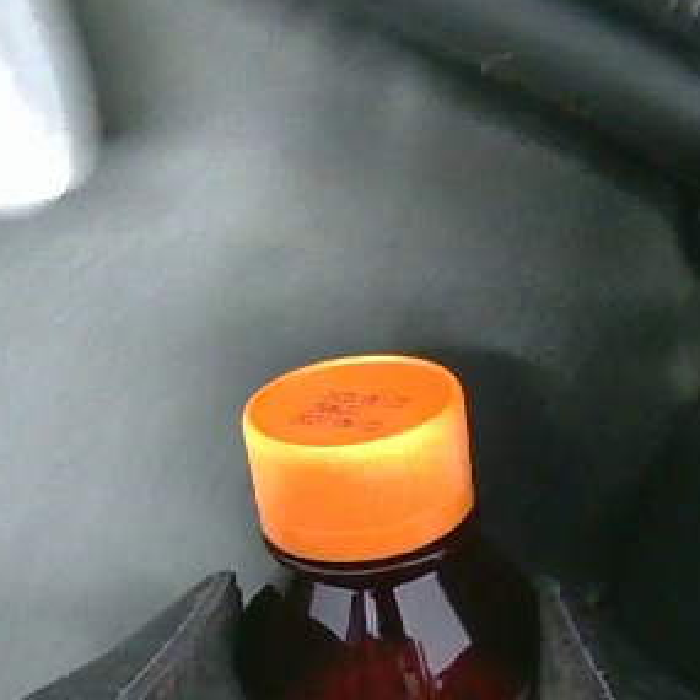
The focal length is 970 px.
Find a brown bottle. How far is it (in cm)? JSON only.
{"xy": [389, 649], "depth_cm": 12.5}
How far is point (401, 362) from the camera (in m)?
0.134
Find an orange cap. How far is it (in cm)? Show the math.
Position in the image: (357, 440)
Opposite edges: (252, 468), (467, 449)
Span in the image = sqrt((467 - 252)^2 + (468 - 449)^2) = 216 px
Physical span: about 2.8 cm
Depth = focal length * physical span / span in the image = 970 * 2.8 / 216 = 12.6 cm
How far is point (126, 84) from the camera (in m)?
0.141
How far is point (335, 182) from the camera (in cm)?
14.9
